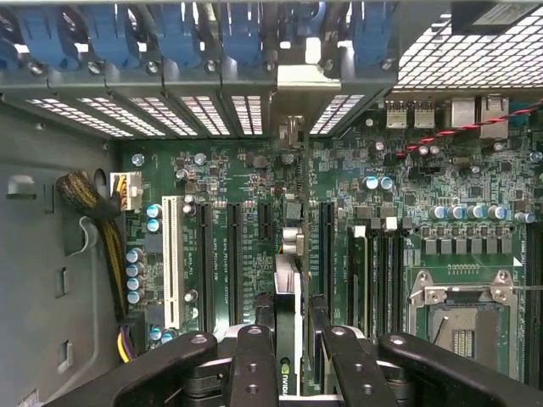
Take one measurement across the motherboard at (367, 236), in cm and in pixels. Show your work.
Real size ≈ 27.9 cm
Endpoints: (125, 220), (530, 248)
Apparent size = sqrt((530 - 125)^2 + (248 - 220)^2) = 406 px
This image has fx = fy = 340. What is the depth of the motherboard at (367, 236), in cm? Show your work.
Depth = focal length * real size / apparent size = 340 * 27.9 / 406 = 23.4 cm
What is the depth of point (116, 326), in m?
0.225
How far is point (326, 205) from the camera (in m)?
0.218
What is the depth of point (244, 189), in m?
0.226
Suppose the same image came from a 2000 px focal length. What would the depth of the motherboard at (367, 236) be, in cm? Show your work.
Depth = focal length * real size / apparent size = 2000 * 27.9 / 406 = 137.4 cm
